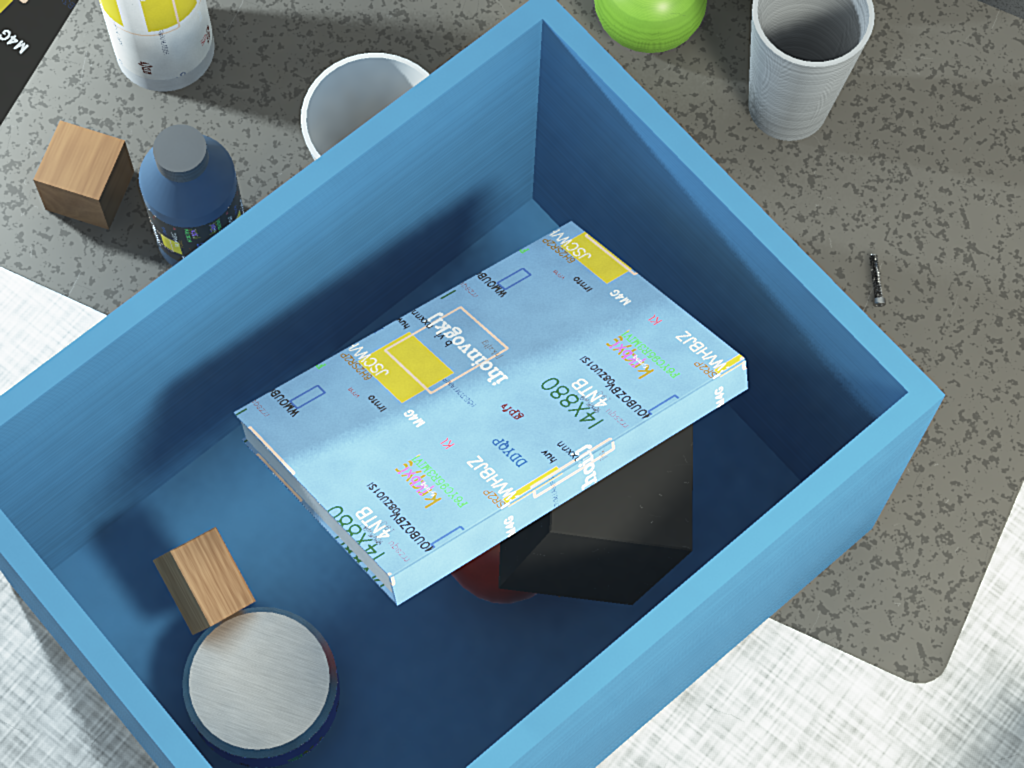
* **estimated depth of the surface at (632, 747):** 1.28 metres
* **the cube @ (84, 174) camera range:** 1.36 metres
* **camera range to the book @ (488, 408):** 1.14 metres
